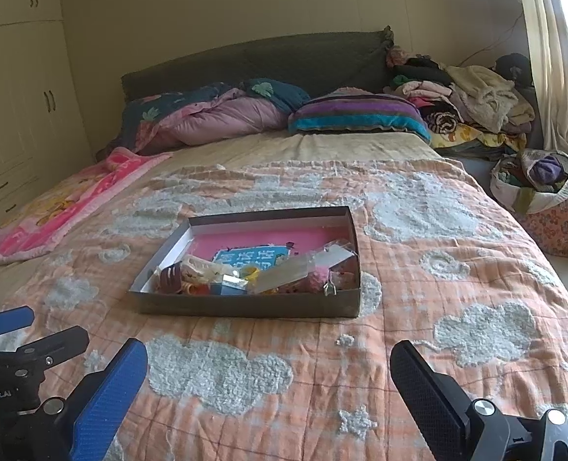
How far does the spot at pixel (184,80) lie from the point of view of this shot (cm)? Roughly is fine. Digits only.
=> 209
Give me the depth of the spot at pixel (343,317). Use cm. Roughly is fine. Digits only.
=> 33
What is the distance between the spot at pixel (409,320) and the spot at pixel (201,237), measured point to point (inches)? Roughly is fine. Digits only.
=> 15
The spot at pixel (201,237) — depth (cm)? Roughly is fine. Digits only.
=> 55
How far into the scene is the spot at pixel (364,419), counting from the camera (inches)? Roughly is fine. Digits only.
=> 9
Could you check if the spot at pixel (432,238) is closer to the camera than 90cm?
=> Yes
